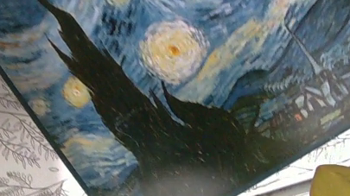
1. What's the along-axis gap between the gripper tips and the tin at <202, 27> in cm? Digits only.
4.6
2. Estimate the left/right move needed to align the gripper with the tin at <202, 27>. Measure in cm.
2.2 to the right
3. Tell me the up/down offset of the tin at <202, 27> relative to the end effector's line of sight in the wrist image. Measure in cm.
3.0 up
